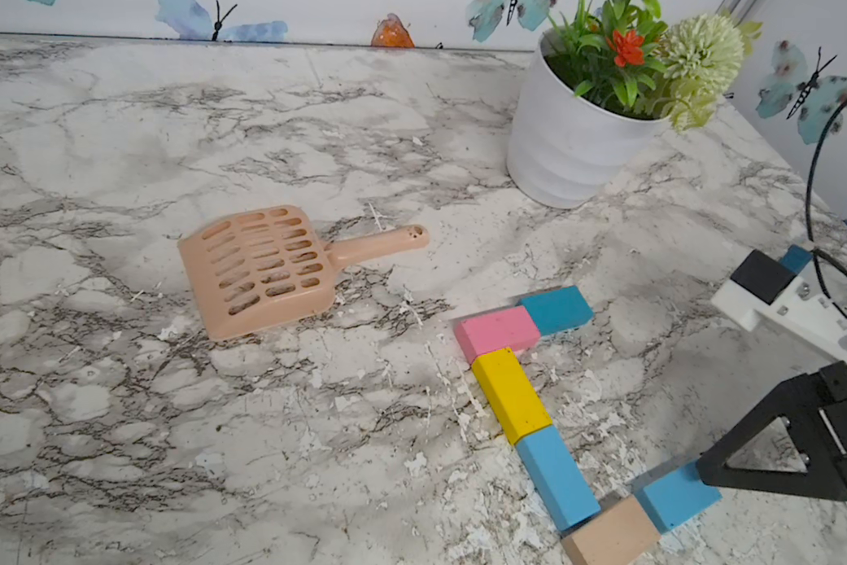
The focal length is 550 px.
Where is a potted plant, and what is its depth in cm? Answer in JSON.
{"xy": [627, 76], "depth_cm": 43.1}
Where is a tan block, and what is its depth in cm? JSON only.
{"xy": [617, 534], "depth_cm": 33.3}
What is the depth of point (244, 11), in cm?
57.5
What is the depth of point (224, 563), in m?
0.288
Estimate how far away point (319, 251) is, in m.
0.391
